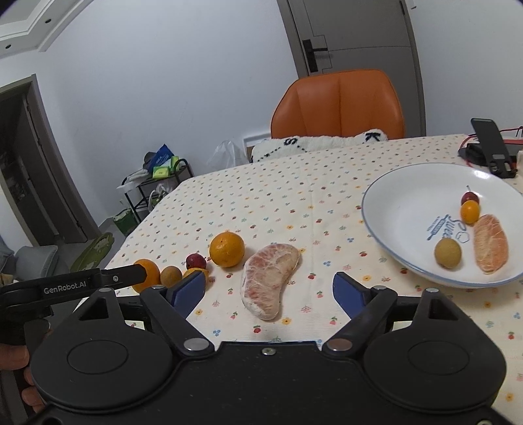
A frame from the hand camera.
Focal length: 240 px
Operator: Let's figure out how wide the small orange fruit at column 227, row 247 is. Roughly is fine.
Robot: 4 cm
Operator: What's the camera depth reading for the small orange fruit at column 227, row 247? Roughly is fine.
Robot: 25 cm
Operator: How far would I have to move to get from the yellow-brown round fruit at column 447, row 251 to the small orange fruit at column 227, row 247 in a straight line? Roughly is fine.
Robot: 21 cm
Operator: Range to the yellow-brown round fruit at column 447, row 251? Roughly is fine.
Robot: 16 cm
